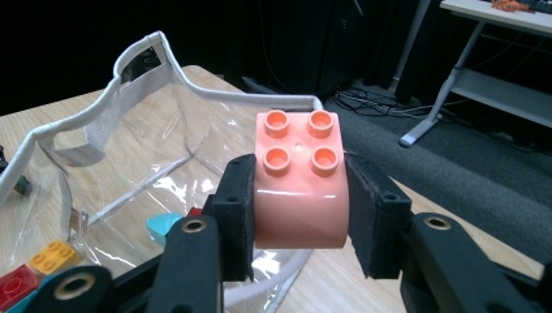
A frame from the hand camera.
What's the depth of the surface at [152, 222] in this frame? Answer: about 12.8 inches
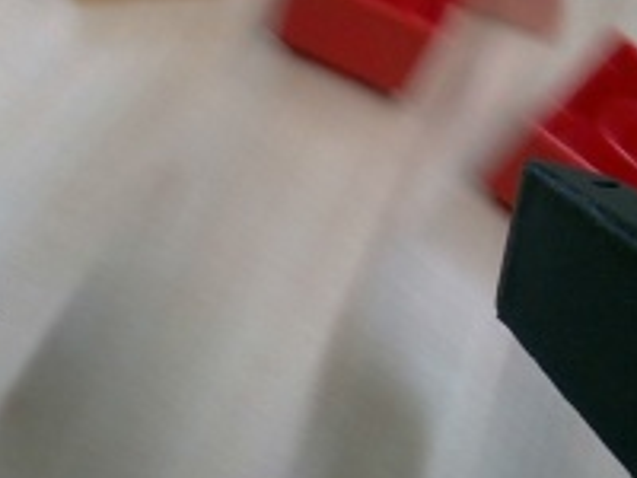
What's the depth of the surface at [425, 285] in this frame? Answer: about 5.1 inches
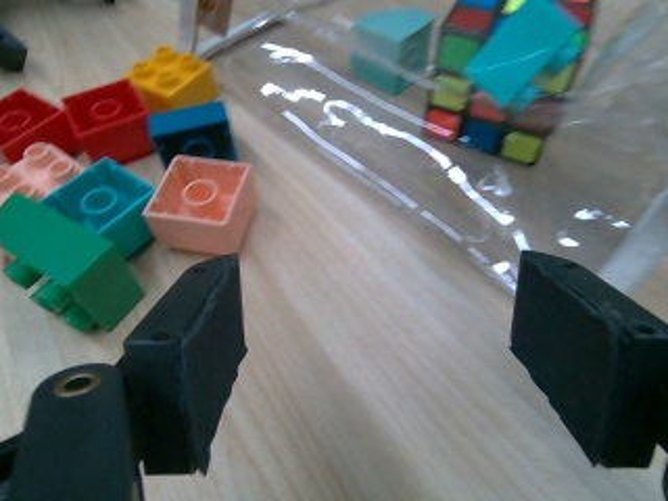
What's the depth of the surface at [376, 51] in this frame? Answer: about 9.1 inches
